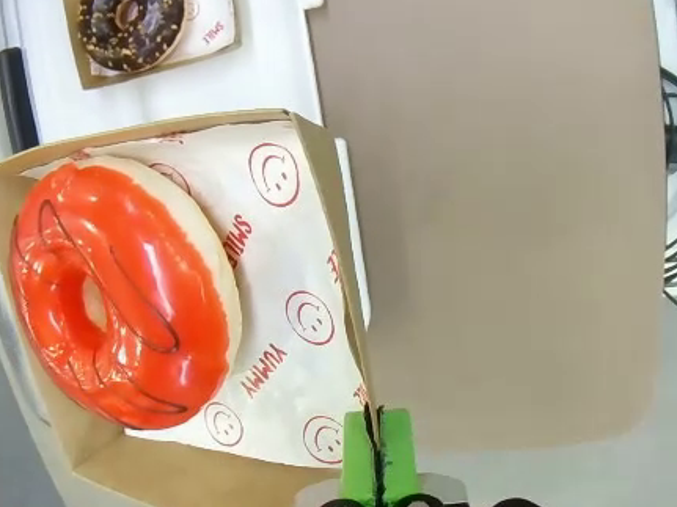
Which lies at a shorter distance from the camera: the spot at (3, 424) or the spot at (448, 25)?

The spot at (448, 25).

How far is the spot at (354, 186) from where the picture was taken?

44.9 centimeters.

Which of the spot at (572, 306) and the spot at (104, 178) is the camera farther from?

The spot at (572, 306).

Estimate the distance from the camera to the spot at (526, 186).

43.2 centimeters.

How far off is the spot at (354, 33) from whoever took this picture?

41.2 centimeters.

